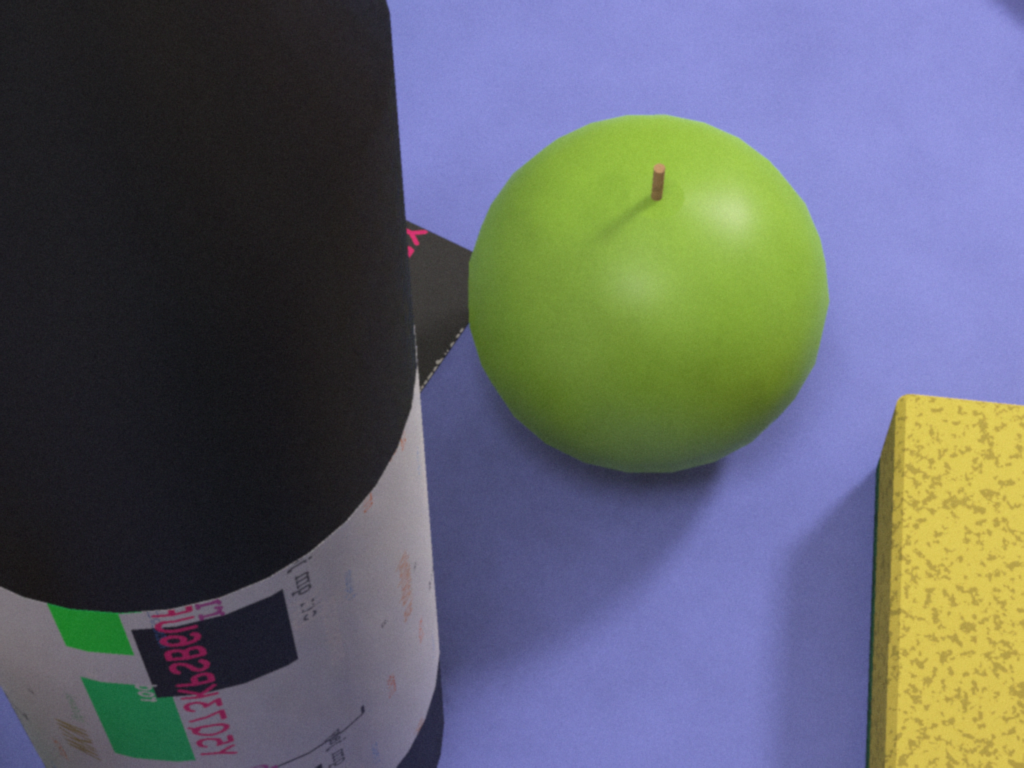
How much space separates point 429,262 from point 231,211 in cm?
28.6

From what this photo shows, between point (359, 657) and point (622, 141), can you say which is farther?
point (622, 141)

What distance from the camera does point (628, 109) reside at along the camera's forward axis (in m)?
0.561

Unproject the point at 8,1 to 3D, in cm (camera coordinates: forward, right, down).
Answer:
(22.6, -5.5, -4.2)

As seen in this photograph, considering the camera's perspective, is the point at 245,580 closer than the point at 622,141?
Yes

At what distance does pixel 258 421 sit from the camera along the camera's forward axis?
0.281 meters

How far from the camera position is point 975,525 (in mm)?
458

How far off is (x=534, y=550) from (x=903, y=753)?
0.105 m

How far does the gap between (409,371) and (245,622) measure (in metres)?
0.047

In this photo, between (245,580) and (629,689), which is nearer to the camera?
(245,580)

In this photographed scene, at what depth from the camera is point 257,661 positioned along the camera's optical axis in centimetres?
34.0

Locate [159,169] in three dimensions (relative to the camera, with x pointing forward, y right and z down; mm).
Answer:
(241, -41, -25)

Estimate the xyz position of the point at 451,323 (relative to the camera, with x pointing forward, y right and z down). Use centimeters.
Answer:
(52.4, -1.5, -1.5)

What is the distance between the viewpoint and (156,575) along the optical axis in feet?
0.999

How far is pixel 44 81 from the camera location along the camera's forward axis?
0.760 feet

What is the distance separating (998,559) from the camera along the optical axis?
45.3cm

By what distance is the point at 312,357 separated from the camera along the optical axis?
0.915 feet

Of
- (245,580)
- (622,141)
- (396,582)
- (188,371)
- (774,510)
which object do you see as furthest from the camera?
(774,510)

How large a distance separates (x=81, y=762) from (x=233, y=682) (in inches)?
2.19

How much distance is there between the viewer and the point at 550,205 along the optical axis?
0.456 meters

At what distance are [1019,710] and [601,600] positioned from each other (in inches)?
3.98

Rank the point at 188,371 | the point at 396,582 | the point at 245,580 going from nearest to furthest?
1. the point at 188,371
2. the point at 245,580
3. the point at 396,582

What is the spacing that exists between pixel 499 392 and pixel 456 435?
0.116ft
